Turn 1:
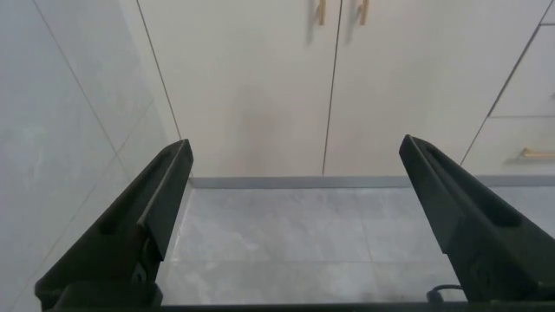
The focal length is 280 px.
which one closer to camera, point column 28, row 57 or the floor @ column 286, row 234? Point column 28, row 57
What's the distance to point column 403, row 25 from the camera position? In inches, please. 21.9 inches
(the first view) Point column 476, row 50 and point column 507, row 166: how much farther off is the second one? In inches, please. 9.2 inches
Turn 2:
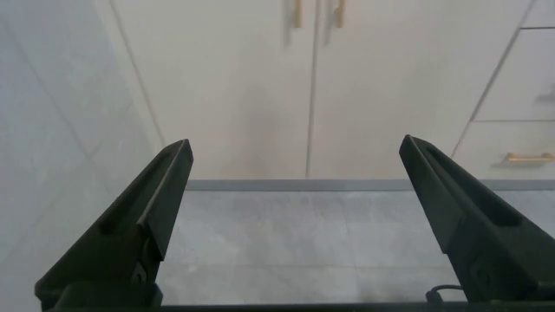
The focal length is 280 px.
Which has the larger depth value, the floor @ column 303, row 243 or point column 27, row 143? The floor @ column 303, row 243
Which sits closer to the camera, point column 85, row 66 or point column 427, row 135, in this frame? Point column 85, row 66
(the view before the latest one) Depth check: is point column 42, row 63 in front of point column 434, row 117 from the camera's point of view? Yes
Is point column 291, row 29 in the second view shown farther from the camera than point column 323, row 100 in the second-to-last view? No
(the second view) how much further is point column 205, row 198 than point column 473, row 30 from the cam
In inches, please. 14.4 inches
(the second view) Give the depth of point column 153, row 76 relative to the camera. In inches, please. 24.1 inches
